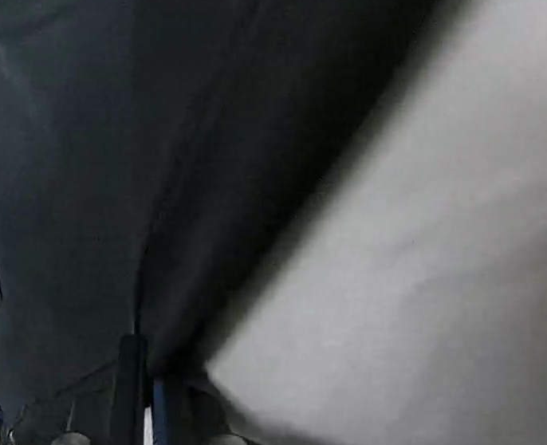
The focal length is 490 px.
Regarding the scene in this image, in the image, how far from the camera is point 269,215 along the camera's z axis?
113mm

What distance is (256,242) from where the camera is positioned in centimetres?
11.6

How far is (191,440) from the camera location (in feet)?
0.281

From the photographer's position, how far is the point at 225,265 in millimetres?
117
